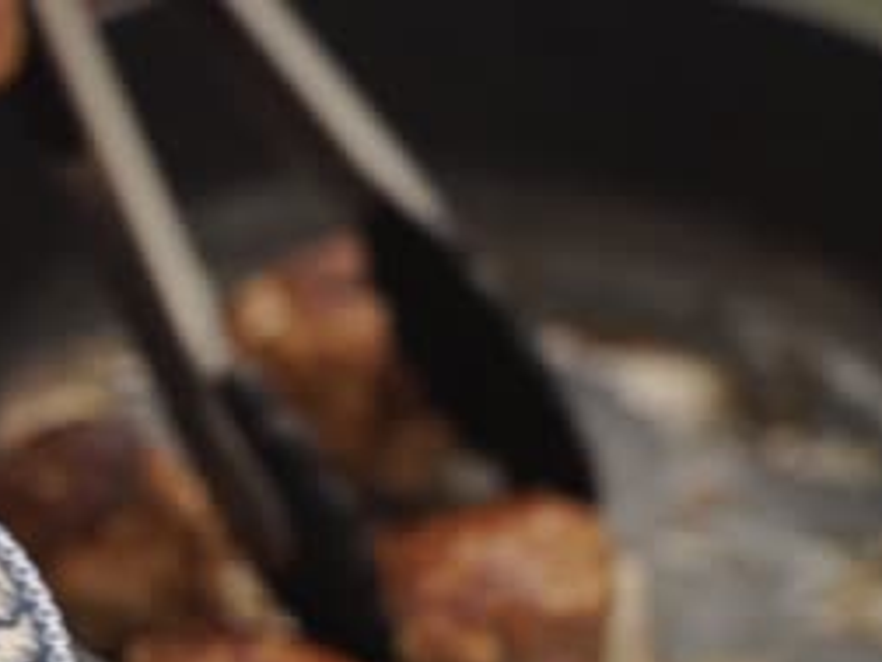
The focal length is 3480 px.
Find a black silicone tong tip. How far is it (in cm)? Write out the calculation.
Pixel: (477, 359)
Endpoints: (372, 211), (579, 499)
Size in pixels = √((579 − 372)² + (499 − 211)²) = 355 px
Real size ≈ 7.5 cm
Distance = focal length × real size ÷ size in pixels = 3480 × 7.5 ÷ 355 = 73.5 cm
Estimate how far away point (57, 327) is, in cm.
82.9
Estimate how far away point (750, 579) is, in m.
0.765
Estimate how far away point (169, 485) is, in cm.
70.3
